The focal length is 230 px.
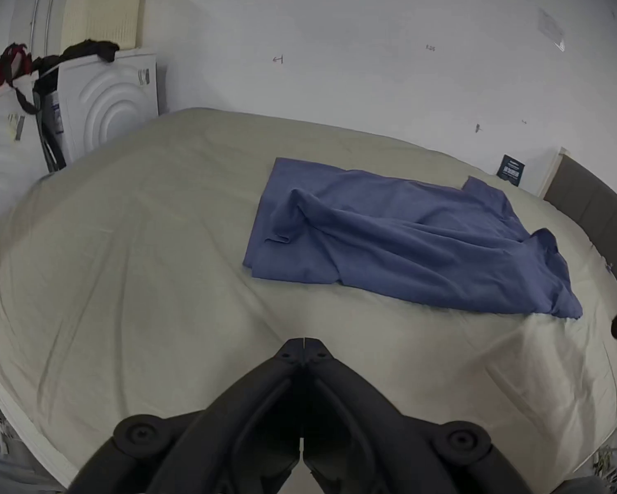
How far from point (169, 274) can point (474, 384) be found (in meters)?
0.34

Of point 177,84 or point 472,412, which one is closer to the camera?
point 472,412

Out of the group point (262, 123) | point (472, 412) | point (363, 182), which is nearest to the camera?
point (472, 412)

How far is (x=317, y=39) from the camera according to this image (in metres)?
0.73

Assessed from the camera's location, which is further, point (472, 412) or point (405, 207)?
point (405, 207)

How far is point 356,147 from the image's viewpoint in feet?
2.13

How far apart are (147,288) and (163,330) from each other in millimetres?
57

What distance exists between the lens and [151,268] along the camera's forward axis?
8.86 inches

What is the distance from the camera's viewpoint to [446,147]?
93.5cm

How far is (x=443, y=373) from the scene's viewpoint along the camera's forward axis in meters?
0.18

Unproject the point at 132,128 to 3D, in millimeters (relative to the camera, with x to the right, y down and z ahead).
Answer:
(-780, -525, 750)

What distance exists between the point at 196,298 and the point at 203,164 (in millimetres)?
322

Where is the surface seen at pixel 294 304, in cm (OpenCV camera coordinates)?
(-1.4, 5.6, 22.3)

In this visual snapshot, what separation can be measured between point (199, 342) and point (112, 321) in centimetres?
9.9

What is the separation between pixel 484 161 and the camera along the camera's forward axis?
925 millimetres

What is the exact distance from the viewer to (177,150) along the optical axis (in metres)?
0.47

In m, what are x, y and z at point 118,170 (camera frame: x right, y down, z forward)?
(-0.417, -0.166, 0.383)

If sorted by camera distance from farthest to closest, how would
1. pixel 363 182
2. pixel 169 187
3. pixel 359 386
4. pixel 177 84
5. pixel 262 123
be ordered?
pixel 177 84, pixel 262 123, pixel 363 182, pixel 169 187, pixel 359 386

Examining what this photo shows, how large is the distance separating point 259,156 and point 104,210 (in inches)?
13.24

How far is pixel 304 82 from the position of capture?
863 mm

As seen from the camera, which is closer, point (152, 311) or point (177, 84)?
point (152, 311)

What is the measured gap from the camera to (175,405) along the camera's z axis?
0.13 metres

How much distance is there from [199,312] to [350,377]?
0.561 feet
